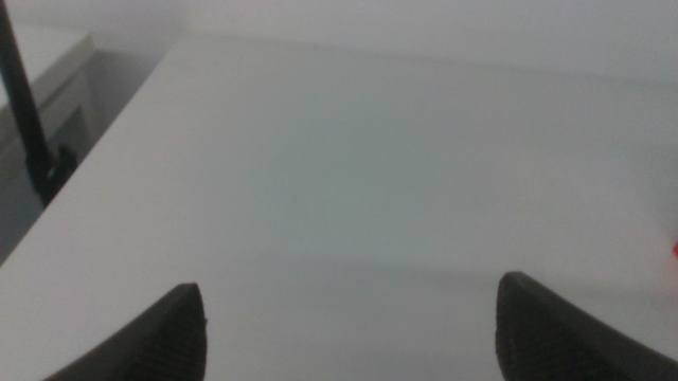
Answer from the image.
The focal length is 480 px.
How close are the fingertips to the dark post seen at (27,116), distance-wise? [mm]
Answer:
Close to 395 mm.
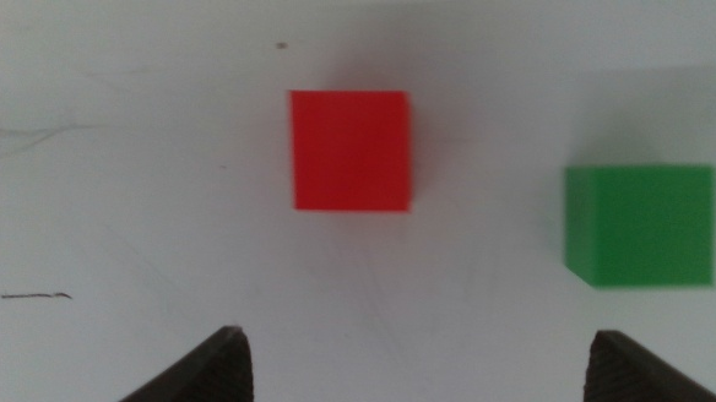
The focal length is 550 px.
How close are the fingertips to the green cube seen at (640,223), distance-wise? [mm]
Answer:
Close to 149 mm.
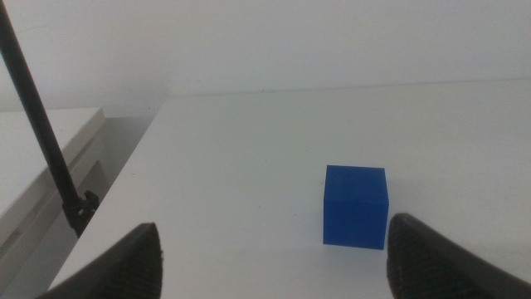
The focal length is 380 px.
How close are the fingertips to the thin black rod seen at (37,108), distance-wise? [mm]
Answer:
Close to 391 mm.
